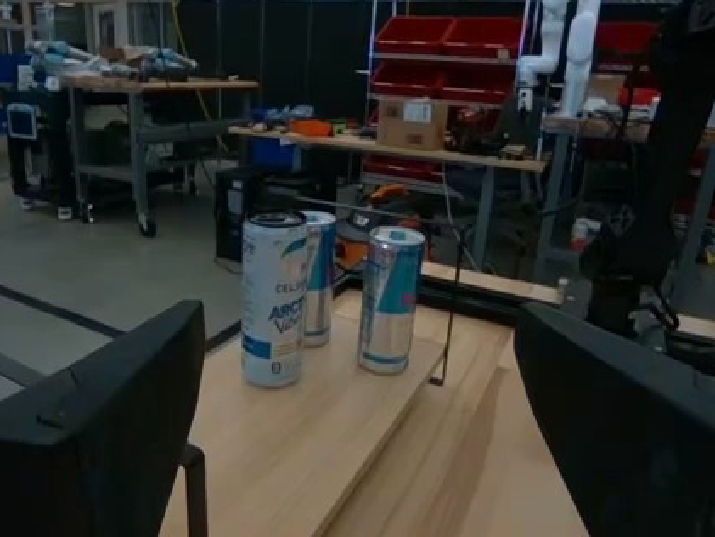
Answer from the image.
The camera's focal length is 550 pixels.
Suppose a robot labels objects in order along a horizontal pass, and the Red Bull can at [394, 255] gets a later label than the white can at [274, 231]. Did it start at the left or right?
left

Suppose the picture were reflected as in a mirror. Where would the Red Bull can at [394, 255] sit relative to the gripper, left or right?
left

